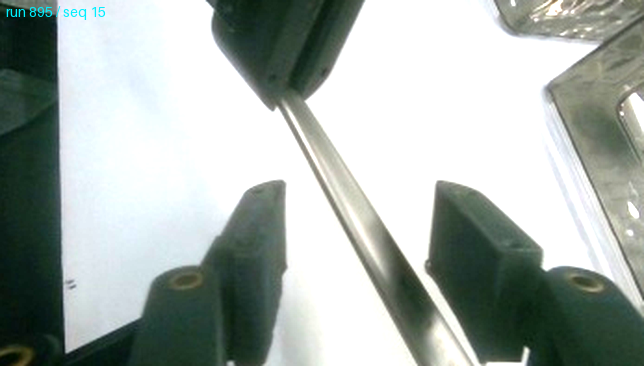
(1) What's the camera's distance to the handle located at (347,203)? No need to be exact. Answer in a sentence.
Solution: I'd estimate 10 cm.
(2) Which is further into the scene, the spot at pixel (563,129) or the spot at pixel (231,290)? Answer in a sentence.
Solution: The spot at pixel (563,129) sits farther back.
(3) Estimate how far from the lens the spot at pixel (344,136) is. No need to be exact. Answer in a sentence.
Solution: The camera is 18 cm from the spot at pixel (344,136).
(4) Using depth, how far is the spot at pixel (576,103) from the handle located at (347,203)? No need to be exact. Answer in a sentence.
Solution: The distance is about 20 cm.
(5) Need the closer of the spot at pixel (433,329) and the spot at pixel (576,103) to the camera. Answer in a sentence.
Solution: That's the spot at pixel (433,329).
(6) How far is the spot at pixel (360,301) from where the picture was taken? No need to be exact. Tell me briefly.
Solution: 15 cm.
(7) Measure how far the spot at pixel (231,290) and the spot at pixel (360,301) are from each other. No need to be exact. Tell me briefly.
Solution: 9 cm
